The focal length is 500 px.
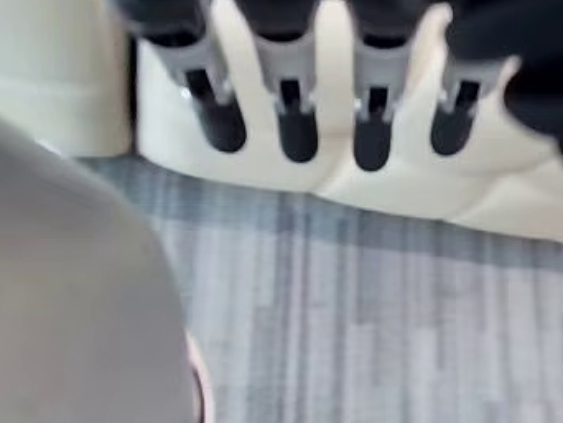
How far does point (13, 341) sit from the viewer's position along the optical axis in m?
0.11

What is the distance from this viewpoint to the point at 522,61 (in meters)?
0.10

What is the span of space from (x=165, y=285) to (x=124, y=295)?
2.4 centimetres

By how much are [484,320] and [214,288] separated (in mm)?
408

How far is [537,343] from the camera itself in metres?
0.72

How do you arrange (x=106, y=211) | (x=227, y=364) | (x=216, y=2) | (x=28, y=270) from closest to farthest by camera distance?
(x=28, y=270), (x=106, y=211), (x=216, y=2), (x=227, y=364)

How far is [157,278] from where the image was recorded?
0.16 meters

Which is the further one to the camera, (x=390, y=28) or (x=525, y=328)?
(x=525, y=328)

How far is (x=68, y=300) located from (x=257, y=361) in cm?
51.8

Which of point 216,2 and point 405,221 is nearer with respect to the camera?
point 216,2

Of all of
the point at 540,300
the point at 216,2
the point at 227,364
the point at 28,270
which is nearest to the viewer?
the point at 28,270

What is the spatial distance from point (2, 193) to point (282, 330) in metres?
0.54

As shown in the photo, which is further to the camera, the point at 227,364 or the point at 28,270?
the point at 227,364

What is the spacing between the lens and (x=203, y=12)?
118 mm

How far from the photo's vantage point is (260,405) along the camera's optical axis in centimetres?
59.4

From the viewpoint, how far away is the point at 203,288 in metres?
0.63

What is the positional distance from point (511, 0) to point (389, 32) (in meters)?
0.07

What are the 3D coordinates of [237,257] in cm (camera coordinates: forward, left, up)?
(65.3, 5.5, -6.1)

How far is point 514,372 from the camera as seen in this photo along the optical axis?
0.70 metres

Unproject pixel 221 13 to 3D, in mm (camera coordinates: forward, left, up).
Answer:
(352, 37, 127)

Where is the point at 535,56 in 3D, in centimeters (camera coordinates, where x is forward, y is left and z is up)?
(9.9, -5.2, 3.2)

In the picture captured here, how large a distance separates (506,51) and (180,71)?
0.403 ft

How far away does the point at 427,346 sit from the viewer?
2.214ft
